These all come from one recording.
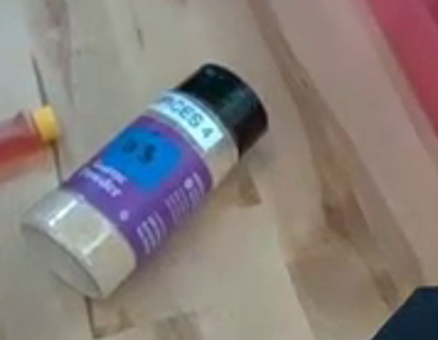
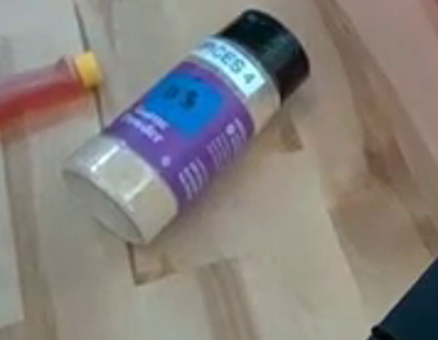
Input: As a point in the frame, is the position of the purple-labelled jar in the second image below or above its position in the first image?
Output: Above.
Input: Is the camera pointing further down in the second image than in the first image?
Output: Yes.
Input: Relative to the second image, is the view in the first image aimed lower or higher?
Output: Higher.
